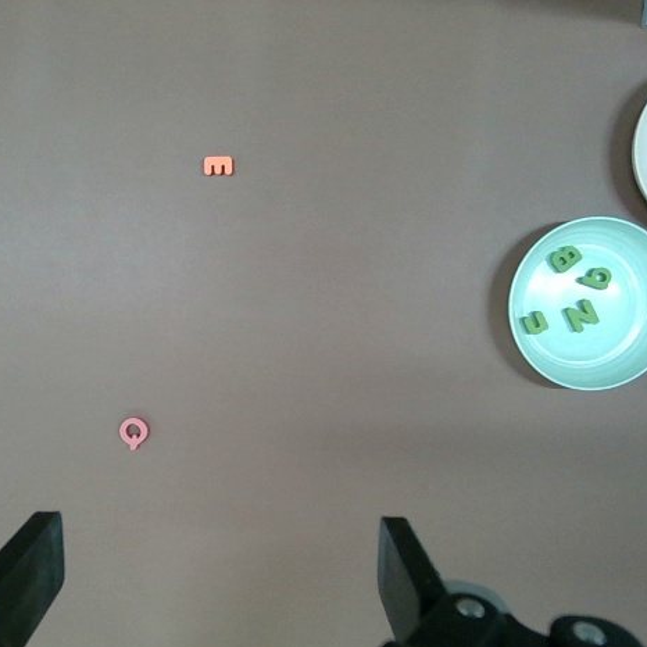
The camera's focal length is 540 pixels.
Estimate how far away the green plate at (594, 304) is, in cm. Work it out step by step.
Physical size ≈ 19.8 cm
Opposite edges: (594, 217), (594, 389)
Apparent size = 389 - 217 = 172 px
Distance = focal length × physical size / apparent size = 540 × 19.8 / 172 = 62.2 cm
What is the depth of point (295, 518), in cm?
65.6
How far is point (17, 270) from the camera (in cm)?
63.6
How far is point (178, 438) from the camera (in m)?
0.649
